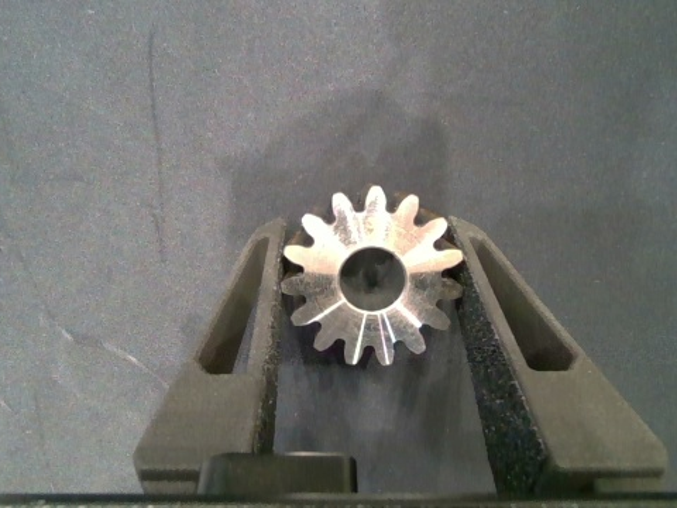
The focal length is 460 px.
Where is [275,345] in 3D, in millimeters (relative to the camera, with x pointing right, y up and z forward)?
(-12, -17, 87)

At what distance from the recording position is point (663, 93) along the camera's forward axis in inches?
4.78

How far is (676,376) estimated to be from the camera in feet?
0.444

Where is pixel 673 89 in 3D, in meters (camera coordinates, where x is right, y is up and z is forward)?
(0.087, 0.043, 0.121)

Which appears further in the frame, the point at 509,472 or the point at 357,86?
the point at 357,86

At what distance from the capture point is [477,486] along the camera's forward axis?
14.3cm

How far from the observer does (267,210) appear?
0.417 ft

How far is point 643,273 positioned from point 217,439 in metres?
0.123

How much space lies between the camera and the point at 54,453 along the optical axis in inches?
5.58

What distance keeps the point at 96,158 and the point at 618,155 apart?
0.142 m

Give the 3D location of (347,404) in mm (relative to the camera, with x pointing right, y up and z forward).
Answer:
(3, -45, 138)

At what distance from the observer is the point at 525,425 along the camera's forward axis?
0.071m

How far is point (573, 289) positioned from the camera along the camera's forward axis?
0.131 meters

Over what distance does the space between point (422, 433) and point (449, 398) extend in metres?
0.014

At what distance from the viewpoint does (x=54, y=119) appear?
12.3cm

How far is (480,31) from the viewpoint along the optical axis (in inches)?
4.68

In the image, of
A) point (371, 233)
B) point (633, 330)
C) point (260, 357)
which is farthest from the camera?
point (633, 330)

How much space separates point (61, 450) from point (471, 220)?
0.145 m

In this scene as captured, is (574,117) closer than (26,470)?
Yes

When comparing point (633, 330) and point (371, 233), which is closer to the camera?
point (371, 233)

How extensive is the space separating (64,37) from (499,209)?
0.126m

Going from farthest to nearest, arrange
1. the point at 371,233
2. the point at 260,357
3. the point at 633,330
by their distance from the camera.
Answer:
1. the point at 633,330
2. the point at 371,233
3. the point at 260,357

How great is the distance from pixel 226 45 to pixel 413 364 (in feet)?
0.338
